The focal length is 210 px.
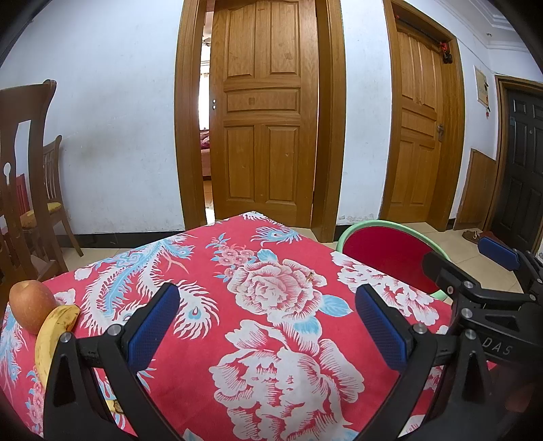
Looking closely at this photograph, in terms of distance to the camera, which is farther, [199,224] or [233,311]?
[199,224]

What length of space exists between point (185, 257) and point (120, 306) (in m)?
0.125

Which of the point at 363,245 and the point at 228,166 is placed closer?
the point at 363,245

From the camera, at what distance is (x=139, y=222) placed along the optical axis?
1205 millimetres

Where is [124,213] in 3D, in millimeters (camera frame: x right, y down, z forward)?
(-977, -71, 1163)

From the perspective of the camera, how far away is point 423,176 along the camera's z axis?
1507 mm

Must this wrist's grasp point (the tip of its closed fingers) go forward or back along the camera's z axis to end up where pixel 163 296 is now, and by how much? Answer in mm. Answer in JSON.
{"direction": "back", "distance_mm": 44}

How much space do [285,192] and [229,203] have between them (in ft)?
1.503

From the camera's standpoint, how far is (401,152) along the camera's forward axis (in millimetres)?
1400

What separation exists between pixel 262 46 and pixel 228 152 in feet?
2.813

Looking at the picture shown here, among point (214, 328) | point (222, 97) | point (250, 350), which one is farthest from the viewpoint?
point (222, 97)

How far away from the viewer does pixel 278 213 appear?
5.218 ft

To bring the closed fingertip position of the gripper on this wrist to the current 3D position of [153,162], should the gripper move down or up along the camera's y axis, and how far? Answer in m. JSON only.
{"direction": "up", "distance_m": 0.399}

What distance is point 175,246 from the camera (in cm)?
31.9

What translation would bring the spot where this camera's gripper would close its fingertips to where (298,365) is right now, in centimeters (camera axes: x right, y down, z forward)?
(2.6, 8.7, 1.8)

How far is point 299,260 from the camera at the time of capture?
0.968ft

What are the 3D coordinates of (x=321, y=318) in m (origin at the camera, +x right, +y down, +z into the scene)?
(0.054, 0.098, 0.198)

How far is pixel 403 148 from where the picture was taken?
4.532ft

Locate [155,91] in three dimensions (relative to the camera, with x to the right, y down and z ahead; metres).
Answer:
(-0.638, -0.748, 0.872)

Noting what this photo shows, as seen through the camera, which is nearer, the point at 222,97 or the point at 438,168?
the point at 222,97

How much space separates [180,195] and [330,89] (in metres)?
1.099

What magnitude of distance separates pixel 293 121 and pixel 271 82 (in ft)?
1.087

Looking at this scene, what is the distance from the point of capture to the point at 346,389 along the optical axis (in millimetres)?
122

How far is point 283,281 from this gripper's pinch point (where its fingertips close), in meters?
0.129

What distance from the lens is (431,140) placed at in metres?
1.360

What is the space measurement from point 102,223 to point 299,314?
1570 mm

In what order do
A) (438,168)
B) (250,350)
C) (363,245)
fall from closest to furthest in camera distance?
(250,350) → (363,245) → (438,168)
